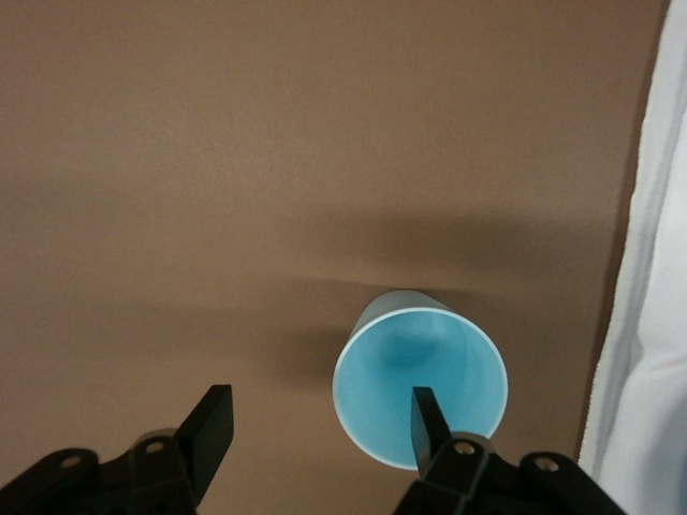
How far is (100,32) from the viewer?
0.244 metres

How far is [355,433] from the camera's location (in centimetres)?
18.4

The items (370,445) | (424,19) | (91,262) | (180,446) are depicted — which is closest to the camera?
(180,446)

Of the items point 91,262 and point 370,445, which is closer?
point 370,445

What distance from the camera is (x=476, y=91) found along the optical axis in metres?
0.242

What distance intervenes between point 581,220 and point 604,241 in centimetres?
2.0

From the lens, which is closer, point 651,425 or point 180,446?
point 180,446

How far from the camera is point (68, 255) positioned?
0.262m

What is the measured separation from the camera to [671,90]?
23.8 centimetres

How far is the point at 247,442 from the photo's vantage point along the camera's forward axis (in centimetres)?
27.5

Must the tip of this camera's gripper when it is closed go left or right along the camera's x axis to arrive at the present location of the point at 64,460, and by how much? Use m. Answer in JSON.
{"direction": "left", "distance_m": 0.059}

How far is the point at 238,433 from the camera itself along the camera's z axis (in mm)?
275

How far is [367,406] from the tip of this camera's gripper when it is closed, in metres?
0.059

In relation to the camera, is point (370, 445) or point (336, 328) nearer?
point (370, 445)

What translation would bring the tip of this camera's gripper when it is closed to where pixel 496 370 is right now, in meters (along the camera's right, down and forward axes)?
(0.078, -0.013, 0.024)

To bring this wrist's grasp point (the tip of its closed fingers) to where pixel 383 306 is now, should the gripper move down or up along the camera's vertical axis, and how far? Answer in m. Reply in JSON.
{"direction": "up", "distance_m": 0.040}

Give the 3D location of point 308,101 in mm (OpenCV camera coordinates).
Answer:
(-23, -95, 246)

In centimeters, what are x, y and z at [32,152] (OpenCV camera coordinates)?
(-19.3, -6.7, 25.4)

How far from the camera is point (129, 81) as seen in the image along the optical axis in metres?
0.247

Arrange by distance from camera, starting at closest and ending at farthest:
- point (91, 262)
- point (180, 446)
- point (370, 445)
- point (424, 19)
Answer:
point (180, 446) → point (370, 445) → point (424, 19) → point (91, 262)

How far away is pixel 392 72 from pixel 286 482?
270 millimetres

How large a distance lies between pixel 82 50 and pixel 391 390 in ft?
0.896

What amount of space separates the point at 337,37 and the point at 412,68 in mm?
47

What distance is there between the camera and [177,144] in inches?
9.88

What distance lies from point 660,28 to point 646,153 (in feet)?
0.227

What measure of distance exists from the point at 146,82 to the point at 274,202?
0.341ft

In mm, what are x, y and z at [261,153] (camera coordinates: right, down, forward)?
(-52, -65, 250)
